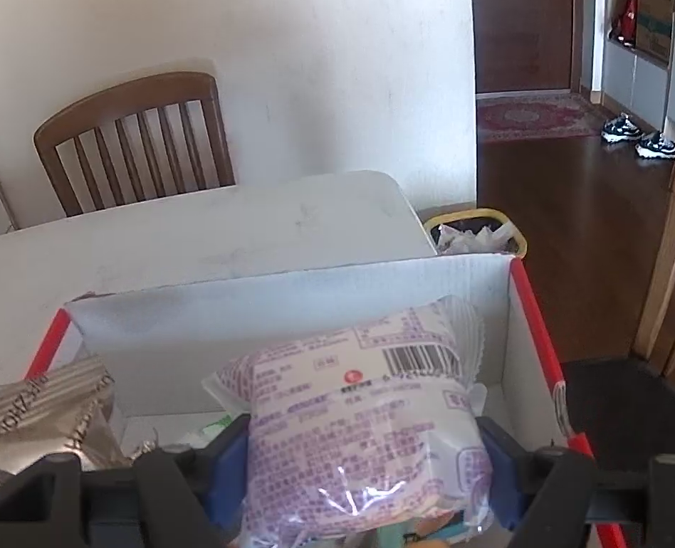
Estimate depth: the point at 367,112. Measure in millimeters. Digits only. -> 1248
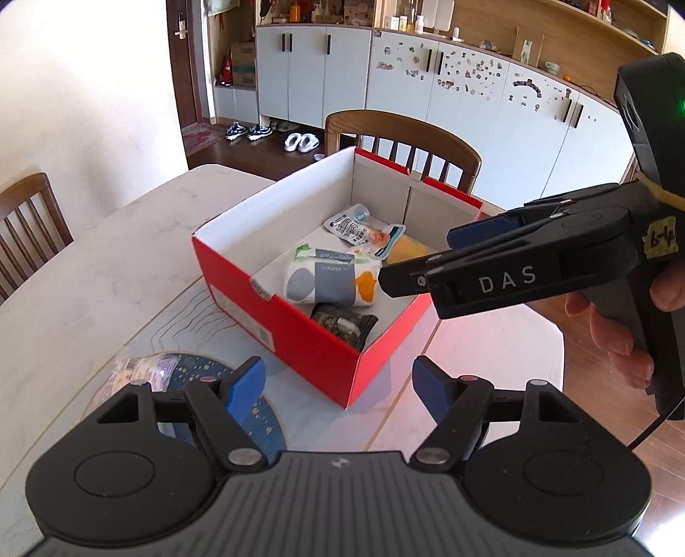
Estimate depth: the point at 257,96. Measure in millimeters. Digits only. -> 2250
